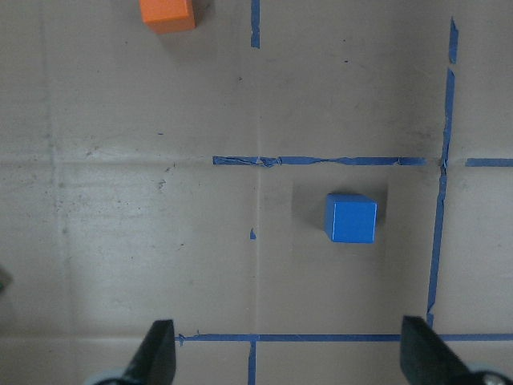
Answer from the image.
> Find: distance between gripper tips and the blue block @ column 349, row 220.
278 millimetres
